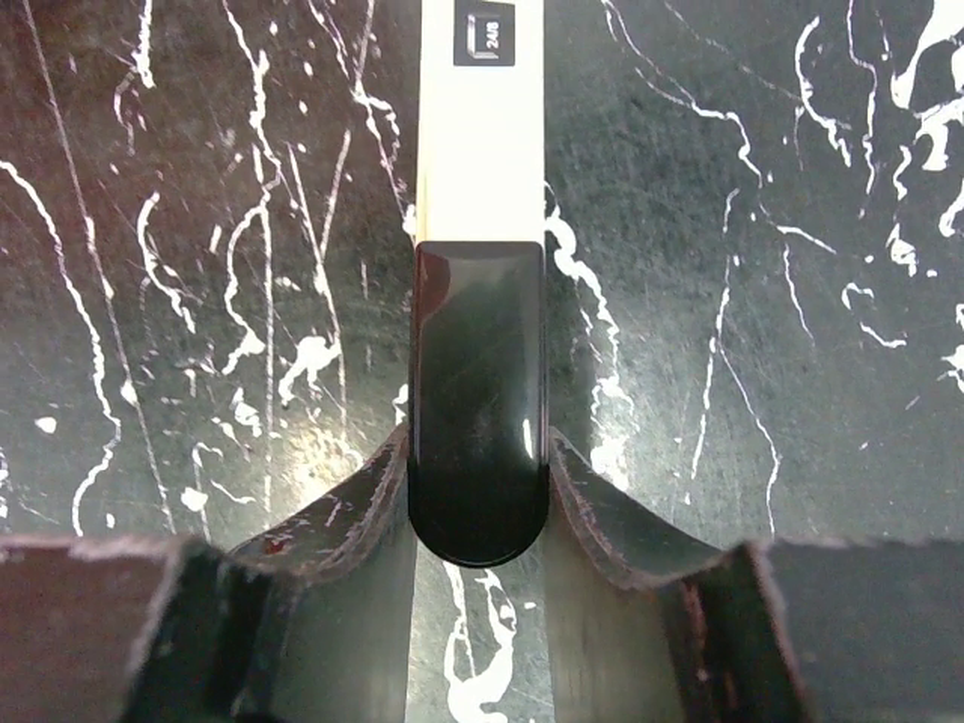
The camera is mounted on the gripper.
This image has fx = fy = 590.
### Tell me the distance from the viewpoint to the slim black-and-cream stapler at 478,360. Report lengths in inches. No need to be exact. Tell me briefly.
Roughly 5 inches from the viewpoint.

